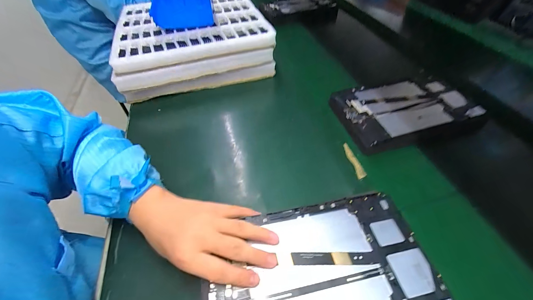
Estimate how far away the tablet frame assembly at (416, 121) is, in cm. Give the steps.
Opposite edges: (348, 133), (479, 105)
Actual size ≈ 25.4 cm
Size in the image = sqrt((479 - 348)^2 + (133 - 105)^2) = 134 px
Focal length ≈ 230 px
Depth = focal length * actual size / size in the image = 230 * 25.4 / 134 = 43.6 cm
